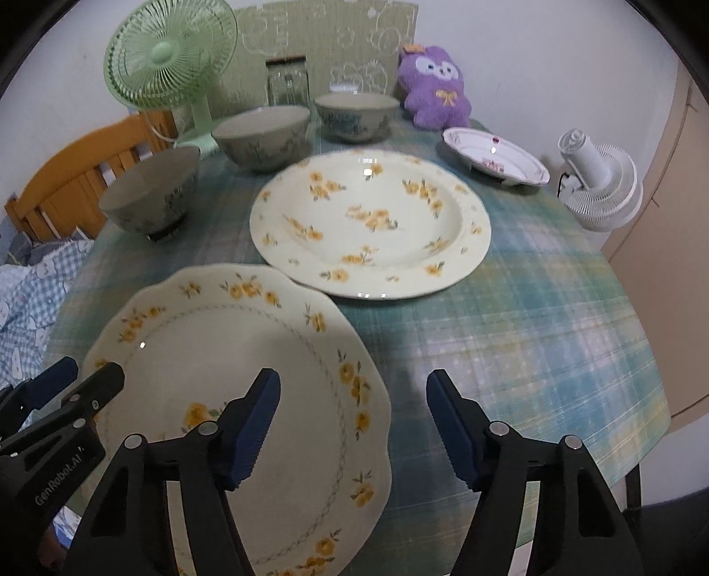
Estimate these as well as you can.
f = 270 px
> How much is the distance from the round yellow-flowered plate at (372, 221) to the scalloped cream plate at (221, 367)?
0.178 meters
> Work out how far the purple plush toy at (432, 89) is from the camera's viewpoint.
0.371 meters
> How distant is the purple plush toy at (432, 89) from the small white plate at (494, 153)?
0.167 meters
